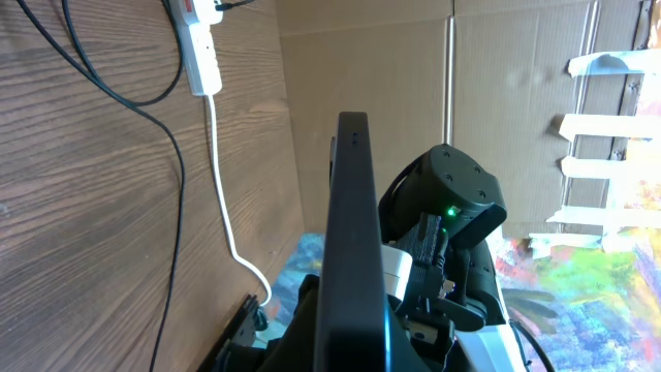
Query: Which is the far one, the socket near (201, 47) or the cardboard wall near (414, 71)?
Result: The cardboard wall
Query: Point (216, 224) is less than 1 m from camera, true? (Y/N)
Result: Y
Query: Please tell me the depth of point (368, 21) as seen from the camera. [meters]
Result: 0.847 m
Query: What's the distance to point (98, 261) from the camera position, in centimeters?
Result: 36.9 cm
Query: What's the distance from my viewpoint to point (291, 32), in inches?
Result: 35.2 in
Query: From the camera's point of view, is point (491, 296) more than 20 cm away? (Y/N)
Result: Y
